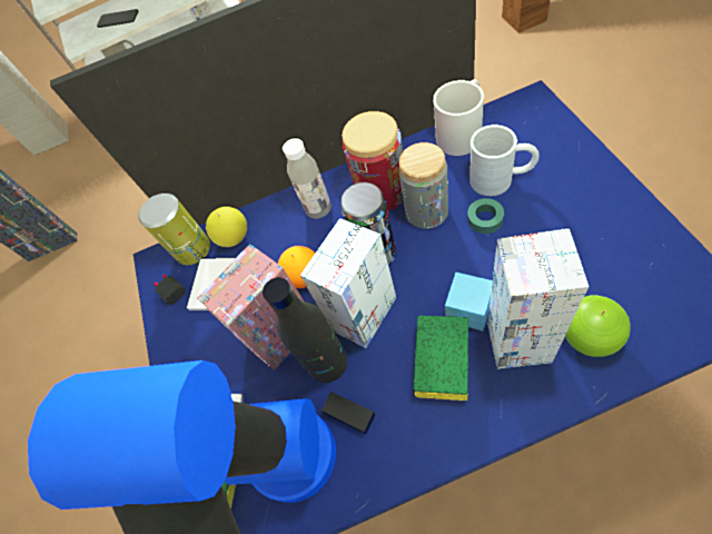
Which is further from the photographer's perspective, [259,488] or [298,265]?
[298,265]

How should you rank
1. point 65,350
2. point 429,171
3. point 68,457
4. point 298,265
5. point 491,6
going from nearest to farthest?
point 68,457 → point 429,171 → point 298,265 → point 65,350 → point 491,6

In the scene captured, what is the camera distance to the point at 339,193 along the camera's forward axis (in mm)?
860

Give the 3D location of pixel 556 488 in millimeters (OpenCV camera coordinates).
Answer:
(469, 518, 1136)

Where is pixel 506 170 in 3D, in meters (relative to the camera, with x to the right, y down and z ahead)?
(0.233, -0.149, 0.752)

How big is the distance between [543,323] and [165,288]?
58.0 centimetres

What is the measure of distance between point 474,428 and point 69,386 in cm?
47.5

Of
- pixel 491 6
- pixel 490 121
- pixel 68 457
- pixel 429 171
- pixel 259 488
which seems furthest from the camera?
pixel 491 6

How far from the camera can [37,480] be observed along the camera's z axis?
294 mm

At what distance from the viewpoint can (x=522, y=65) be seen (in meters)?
1.852

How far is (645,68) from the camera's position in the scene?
5.677ft

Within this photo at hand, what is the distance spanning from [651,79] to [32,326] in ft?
7.543

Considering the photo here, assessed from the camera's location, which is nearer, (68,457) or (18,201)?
(68,457)

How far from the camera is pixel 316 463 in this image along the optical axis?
574mm

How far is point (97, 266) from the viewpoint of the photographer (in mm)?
1741

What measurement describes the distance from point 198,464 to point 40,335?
164.4cm

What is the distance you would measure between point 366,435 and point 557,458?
0.742 metres

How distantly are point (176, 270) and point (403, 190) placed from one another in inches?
16.32

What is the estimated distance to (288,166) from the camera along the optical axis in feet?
2.453

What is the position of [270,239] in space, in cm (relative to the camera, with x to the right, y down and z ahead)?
(-14.6, -4.7, 83.6)

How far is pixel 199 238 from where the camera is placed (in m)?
0.813

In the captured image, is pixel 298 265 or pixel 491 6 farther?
pixel 491 6

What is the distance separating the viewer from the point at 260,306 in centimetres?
60.4
